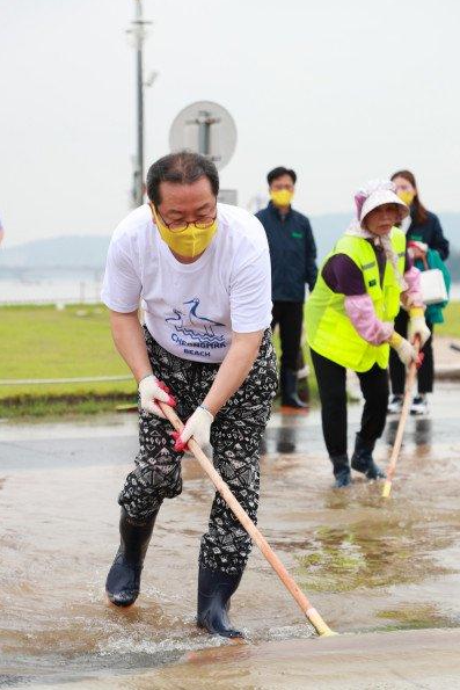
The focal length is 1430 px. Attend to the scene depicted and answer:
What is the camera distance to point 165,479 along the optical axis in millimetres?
5391

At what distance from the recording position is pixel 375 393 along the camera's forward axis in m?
8.51

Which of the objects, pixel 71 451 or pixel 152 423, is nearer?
pixel 152 423

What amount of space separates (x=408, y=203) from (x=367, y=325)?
3463mm

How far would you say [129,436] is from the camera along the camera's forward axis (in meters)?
10.6

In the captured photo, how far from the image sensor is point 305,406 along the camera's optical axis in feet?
40.1

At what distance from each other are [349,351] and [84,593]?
9.34 ft

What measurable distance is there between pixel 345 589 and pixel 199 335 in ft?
4.58

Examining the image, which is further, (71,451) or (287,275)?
(287,275)

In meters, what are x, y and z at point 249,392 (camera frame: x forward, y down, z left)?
(5.27, 0.18, -0.07)

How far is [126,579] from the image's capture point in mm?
5649

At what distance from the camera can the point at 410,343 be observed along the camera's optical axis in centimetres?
865

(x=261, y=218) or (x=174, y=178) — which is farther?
(x=261, y=218)

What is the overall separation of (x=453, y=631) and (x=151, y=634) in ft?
3.69

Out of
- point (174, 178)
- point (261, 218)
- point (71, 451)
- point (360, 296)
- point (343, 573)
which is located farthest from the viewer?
point (261, 218)

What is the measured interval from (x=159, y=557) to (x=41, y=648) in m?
1.58

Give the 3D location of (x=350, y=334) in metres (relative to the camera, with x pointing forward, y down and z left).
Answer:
(8.17, -0.06, -0.69)

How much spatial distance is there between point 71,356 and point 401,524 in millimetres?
8712

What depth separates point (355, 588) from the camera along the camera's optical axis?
5954 millimetres

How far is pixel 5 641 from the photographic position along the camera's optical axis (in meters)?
5.11

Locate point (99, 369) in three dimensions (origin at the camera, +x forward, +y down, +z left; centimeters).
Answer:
(1429, 24, 131)

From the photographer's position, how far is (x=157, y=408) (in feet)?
17.2

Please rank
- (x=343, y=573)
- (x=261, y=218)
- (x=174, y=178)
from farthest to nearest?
(x=261, y=218) → (x=343, y=573) → (x=174, y=178)
